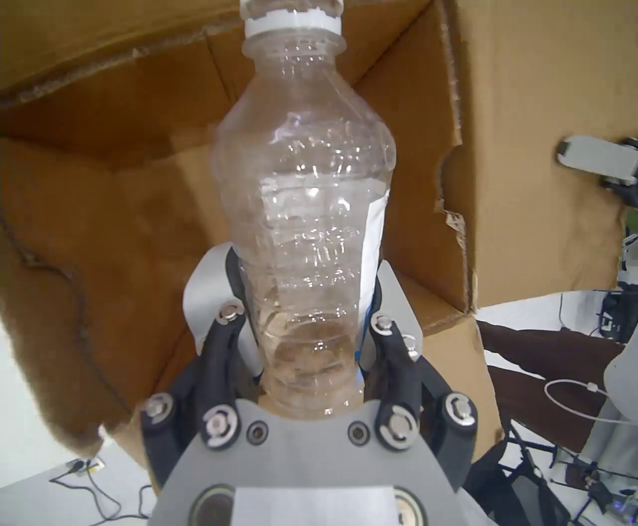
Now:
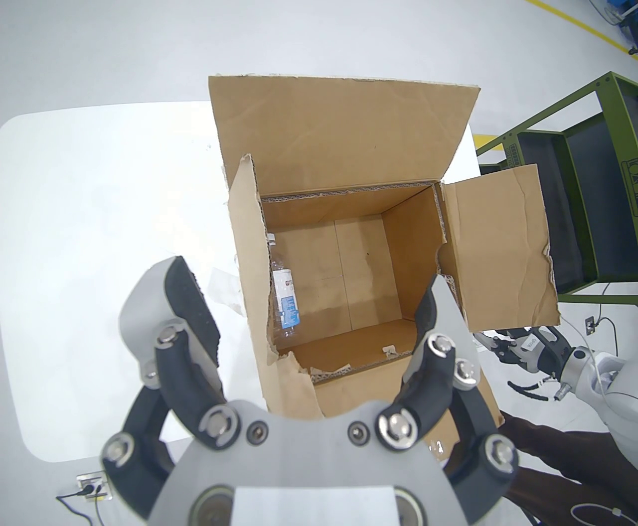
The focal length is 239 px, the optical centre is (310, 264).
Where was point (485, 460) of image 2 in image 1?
on the gripper
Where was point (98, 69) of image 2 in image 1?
out of view
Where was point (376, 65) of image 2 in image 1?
out of view
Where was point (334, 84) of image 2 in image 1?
out of view
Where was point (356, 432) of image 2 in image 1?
on the gripper
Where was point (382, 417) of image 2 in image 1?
on the gripper
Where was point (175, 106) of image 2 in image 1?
out of view
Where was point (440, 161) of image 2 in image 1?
out of view
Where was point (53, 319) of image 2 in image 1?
out of view
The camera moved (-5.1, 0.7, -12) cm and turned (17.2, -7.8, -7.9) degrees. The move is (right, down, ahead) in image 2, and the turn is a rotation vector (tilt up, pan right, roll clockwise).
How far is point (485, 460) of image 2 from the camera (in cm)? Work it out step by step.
Same point in image 1: it moves with the camera, so can't triangulate
Estimated depth ≈ 6.0 cm
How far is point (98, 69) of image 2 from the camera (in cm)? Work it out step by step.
Same point in image 1: out of view, so can't triangulate
Estimated depth ≈ 93.2 cm
